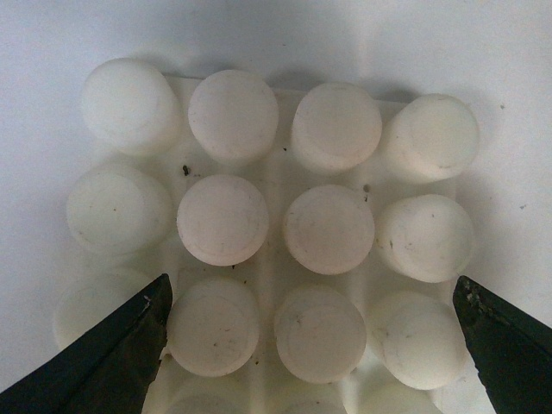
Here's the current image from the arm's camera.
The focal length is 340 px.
Q1. Taking depth into account, what's the distance between the spot at (238,333) and the spot at (349,186) in mm? Reply in plain English.
A1. Measured point to point, the spot at (238,333) and the spot at (349,186) are 59 millimetres apart.

Q2. How far is the spot at (178,160) from me, looking through this camera in mm? Reply in plain English.
A2. Measured from the camera, the spot at (178,160) is 112 millimetres away.

Q3. Work out how far the spot at (400,116) is from the spot at (341,132). (in mm) Reply in plain English.
A3. The straight-line distance between the spot at (400,116) and the spot at (341,132) is 22 millimetres.

Q4. Quick one: the spot at (349,186) nearer the lens than the spot at (238,333)? Yes or no?
A4. no

Q5. How far from the camera would you say the spot at (341,132) is in mm? Reply in plain English.
A5. The scene depth at the spot at (341,132) is 100 millimetres.

Q6. Let me know the depth of the spot at (400,116). (in mm) Reply in plain English.
A6. The spot at (400,116) appears at a camera distance of 106 millimetres.

Q7. distance from camera to the spot at (369,47) in mm? Reply in plain English.
A7. The picture puts the spot at (369,47) at a depth of 137 millimetres.

